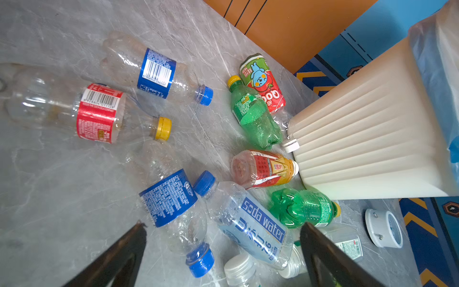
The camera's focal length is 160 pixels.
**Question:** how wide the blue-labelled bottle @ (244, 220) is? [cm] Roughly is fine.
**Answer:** 6 centimeters

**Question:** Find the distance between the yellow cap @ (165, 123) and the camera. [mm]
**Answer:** 215 millimeters

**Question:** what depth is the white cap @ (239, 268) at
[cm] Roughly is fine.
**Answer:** 21 centimeters

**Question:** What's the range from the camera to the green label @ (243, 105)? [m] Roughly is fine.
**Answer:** 0.30 meters

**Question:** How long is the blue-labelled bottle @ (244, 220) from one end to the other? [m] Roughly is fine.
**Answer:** 0.16 meters

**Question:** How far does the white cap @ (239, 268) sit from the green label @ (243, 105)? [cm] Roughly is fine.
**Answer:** 24 centimeters

